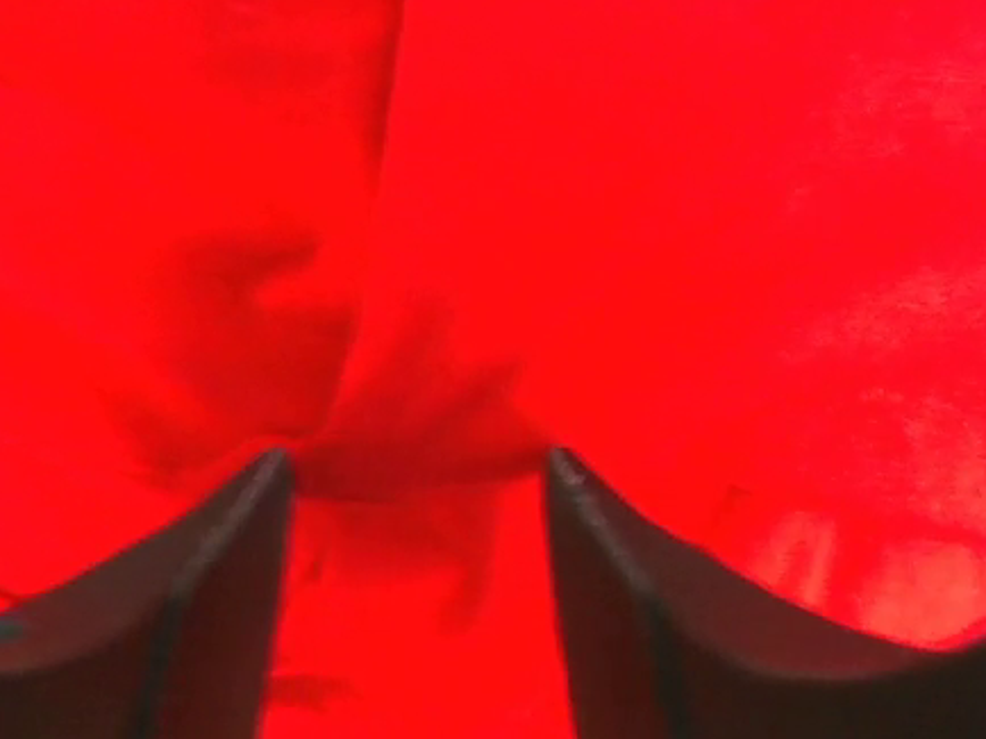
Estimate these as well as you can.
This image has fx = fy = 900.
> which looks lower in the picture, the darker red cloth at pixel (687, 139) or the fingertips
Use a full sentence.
The fingertips are lower in the picture.
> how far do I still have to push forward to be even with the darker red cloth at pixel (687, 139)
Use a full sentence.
For the fingertips to be even with the darker red cloth at pixel (687, 139), the arm must advance 4.6 centimetres.
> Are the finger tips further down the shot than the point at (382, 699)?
No.
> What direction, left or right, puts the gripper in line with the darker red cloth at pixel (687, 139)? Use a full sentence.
To center on the darker red cloth at pixel (687, 139), the arm must translate right.
